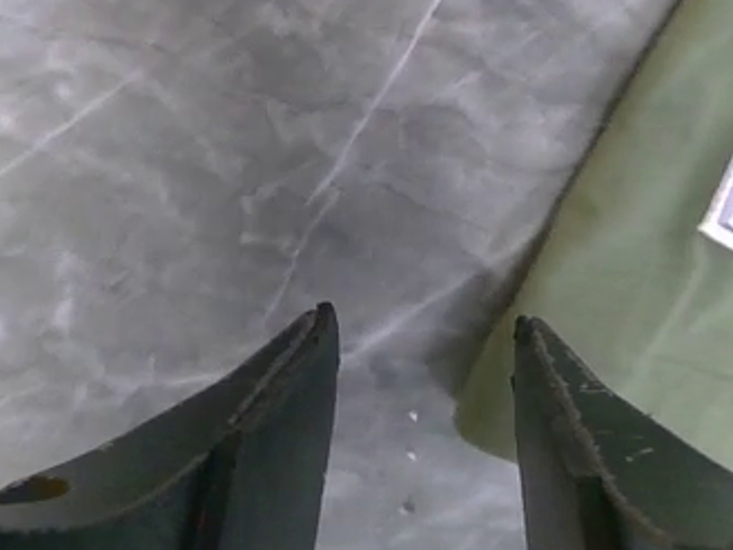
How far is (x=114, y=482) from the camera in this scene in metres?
0.080

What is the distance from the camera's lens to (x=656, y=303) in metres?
0.180

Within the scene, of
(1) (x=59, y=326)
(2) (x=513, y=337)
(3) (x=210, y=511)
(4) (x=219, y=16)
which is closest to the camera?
(3) (x=210, y=511)

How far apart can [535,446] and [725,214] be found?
0.086m

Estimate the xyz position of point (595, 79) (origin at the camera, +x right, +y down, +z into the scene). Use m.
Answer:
(0.041, -0.035, 0.150)

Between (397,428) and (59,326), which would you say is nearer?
(59,326)

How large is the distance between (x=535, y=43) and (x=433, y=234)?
39mm

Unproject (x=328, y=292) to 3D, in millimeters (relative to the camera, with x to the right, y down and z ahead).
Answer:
(-7, 3, 162)

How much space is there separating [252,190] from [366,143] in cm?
2.1

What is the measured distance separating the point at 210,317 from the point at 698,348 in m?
0.106

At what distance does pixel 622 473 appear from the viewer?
0.081m

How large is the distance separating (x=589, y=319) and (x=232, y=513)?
4.33 inches

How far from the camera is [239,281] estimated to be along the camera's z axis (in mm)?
157

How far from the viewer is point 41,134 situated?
137 millimetres

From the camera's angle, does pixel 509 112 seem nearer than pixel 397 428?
Yes

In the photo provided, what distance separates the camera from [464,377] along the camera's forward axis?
0.179 meters

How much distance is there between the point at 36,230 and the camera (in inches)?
5.69

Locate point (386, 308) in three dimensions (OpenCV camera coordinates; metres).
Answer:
(0.004, 0.006, 0.166)

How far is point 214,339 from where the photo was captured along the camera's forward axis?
16.2cm

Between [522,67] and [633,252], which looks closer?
[522,67]

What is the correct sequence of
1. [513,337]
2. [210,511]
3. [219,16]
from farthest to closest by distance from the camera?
[513,337]
[219,16]
[210,511]

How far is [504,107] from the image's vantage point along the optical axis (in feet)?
0.491
